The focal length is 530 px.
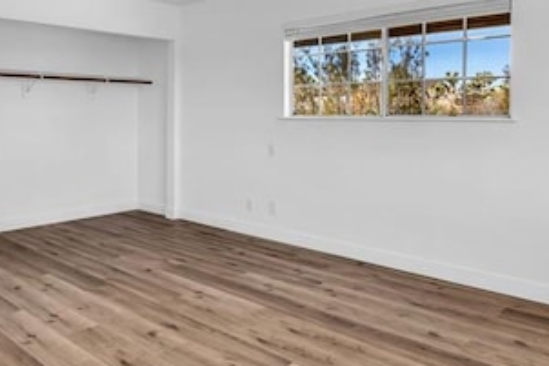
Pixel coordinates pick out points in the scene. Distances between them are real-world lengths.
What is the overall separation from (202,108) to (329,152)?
5.45 ft

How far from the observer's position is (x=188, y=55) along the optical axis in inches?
236

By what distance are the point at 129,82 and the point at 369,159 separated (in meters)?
3.08

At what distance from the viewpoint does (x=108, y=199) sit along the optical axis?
21.3ft

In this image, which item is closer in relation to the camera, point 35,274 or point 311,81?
point 35,274

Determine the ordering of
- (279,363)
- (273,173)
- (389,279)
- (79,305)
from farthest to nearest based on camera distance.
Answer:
(273,173), (389,279), (79,305), (279,363)

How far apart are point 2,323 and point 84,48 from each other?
12.7 feet

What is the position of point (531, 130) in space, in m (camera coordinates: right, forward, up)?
(1.72, 4.09, 0.39)

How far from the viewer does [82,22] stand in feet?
16.2

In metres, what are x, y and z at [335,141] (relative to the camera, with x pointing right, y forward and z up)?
(0.52, 5.01, 0.40)

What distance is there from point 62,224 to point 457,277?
394 centimetres

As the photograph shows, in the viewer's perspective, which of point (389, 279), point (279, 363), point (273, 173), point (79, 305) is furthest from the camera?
point (273, 173)

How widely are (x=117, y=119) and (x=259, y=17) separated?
7.72 ft

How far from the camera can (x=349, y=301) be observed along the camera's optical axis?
153 inches

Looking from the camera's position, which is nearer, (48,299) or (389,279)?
(48,299)

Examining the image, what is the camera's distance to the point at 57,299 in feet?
11.5

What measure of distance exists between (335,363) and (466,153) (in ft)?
6.99

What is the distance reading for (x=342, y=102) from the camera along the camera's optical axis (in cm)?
504

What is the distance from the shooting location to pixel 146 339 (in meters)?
3.02

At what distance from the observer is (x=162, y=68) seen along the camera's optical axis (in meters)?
6.36

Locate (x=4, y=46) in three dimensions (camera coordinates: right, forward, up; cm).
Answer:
(-287, 508, 144)

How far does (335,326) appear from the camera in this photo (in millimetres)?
3435

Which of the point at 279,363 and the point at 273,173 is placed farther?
the point at 273,173
